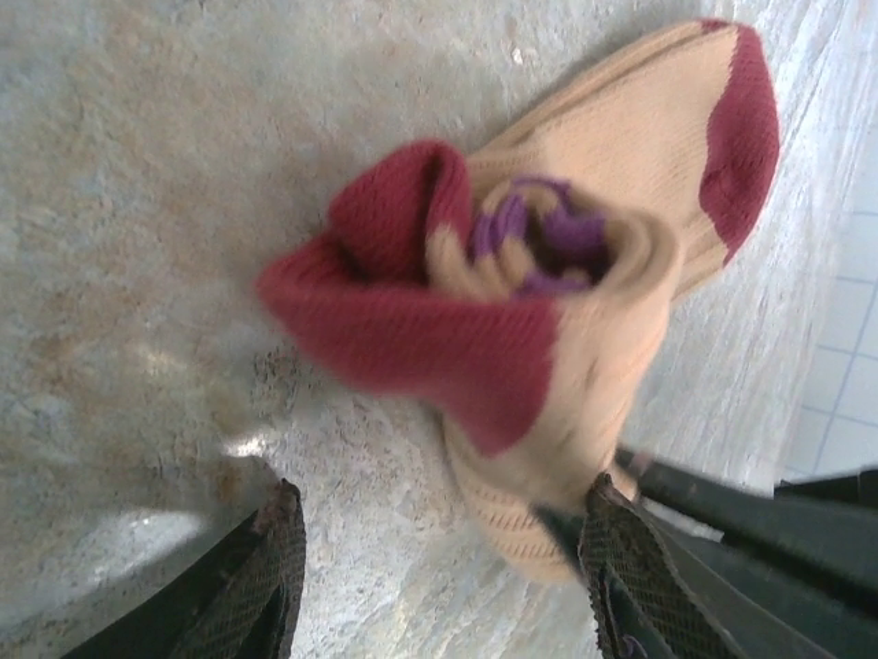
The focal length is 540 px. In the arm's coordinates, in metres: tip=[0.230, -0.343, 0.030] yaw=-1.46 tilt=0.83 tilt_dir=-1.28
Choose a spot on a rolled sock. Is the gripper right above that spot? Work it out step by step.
Rolled sock: at (549, 316)
Going straight down, the gripper lands at: (364, 468)
Offset right in the image ≈ 0.010 m
Offset up in the image ≈ 0.038 m
Image right, in the arm's axes = (cos(yaw), sin(yaw)) = (cos(-1.46), sin(-1.46)) = (0.111, -0.994)
Image up, in the arm's axes = (-sin(yaw), cos(yaw)) = (0.994, 0.111)
Move = offset right * image right + offset up * image up = 0.010 * (0.111, -0.994) + 0.038 * (0.994, 0.111) = (0.039, -0.006) m
Goal = tip + move = (0.230, -0.343) + (0.039, -0.006) = (0.269, -0.349) m
Length of the move = sqrt(0.039^2 + (-0.006)^2) = 0.039 m
Lined up (within 0.02 m)? 0.039 >= 0.02, so no
